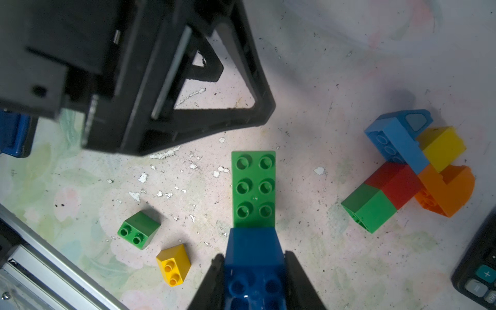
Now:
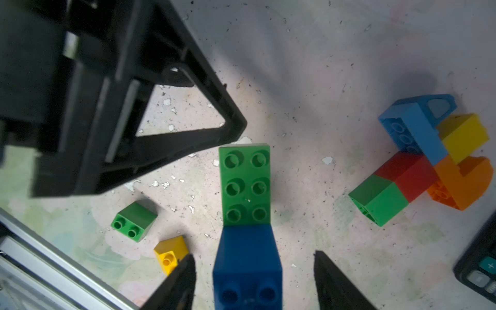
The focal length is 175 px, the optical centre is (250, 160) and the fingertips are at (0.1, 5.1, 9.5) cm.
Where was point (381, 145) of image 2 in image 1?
[369, 156]
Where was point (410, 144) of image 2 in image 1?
[394, 154]
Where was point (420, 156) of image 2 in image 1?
[404, 165]
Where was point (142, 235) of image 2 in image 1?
[145, 243]
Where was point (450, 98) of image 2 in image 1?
[426, 112]
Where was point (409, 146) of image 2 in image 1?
[394, 157]
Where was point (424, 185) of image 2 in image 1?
[410, 192]
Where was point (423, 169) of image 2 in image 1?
[407, 177]
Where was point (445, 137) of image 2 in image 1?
[425, 148]
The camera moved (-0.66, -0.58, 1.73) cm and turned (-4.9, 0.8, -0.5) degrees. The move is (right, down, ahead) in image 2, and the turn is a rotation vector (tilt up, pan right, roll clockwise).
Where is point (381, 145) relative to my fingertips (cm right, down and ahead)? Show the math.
In image 1: (369, 156)
Lens distortion: small
With the camera's turn undone = (369, 156) rotated by (4.9, -0.8, 0.5) degrees = (366, 142)
Disparity in x = 366 - 381 = -15 px
Pixels from centre = 366 - 250 = 116 px
Depth = (focal length * move right - pixels from centre * move ahead) / disparity = (175 * (-0.66) - 116 * 1.73) / (-15) = (-115.5 - 200.68) / (-15) = -316.18 / (-15) = 21.1 cm
Right of the camera = (x - centre x) * depth / focal length = (381 - 250) * 21.1 / 175 = 15.8 cm
Down from the camera = (y - centre y) * depth / focal length = (145 - 160) * 21.1 / 175 = -1.8 cm
From the fingertips = (right, down, depth) - fingertips = (15.8, -1.8, 21.1) - (0.1, 5.1, 9.5) = (15.7, -6.9, 11.6) cm
Is that point where the fingertips would close? no
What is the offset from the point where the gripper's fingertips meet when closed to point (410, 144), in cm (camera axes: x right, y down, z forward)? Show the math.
In image 1: (394, 154)
Lens distortion: small
With the camera's turn undone = (394, 154) rotated by (4.9, -0.8, 0.5) degrees = (391, 140)
Disparity in x = 391 - 410 = -19 px
Pixels from centre = 391 - 250 = 141 px
Depth = (focal length * move right - pixels from centre * move ahead) / disparity = (175 * (-0.66) - 141 * 1.73) / (-19) = (-115.5 - 243.93) / (-19) = -359.43 / (-19) = 18.9 cm
Right of the camera = (x - centre x) * depth / focal length = (410 - 250) * 18.9 / 175 = 17.3 cm
Down from the camera = (y - centre y) * depth / focal length = (144 - 160) * 18.9 / 175 = -1.7 cm
From the fingertips = (right, down, depth) - fingertips = (17.3, -1.7, 18.9) - (0.1, 5.1, 9.5) = (17.2, -6.8, 9.4) cm
Is that point where the fingertips would close? no
